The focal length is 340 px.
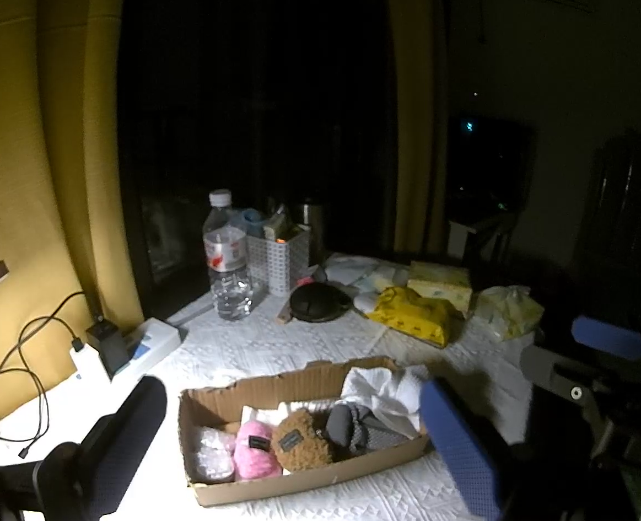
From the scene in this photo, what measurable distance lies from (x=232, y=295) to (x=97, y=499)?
1.681 ft

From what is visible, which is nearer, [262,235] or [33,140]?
[33,140]

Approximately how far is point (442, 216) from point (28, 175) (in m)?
1.132

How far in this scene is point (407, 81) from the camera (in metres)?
0.820

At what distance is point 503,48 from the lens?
1.566 m

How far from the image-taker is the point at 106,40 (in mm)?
250

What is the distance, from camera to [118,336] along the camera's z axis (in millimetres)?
393

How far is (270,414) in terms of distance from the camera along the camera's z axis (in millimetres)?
372

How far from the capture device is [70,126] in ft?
0.928

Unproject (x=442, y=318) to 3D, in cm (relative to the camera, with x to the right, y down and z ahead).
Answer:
(20.3, 9.2, 53.0)

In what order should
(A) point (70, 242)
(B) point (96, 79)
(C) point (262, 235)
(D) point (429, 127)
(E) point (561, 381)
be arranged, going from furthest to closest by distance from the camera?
1. (D) point (429, 127)
2. (C) point (262, 235)
3. (A) point (70, 242)
4. (B) point (96, 79)
5. (E) point (561, 381)

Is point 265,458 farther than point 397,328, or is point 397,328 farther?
point 397,328

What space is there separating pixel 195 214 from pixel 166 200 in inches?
2.98

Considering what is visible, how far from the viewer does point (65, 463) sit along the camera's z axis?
0.053m

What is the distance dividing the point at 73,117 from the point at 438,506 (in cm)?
59.4

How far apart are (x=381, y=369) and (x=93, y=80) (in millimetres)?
454

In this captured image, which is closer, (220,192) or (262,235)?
(220,192)

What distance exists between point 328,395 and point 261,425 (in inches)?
4.01

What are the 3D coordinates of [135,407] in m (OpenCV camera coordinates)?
(-0.055, 0.044, 0.083)

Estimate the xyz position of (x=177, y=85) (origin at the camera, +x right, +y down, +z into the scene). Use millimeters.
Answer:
(-233, -303, 480)

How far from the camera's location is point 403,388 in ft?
1.174

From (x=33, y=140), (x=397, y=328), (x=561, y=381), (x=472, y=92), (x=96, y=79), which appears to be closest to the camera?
(x=561, y=381)

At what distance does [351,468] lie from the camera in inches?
11.37
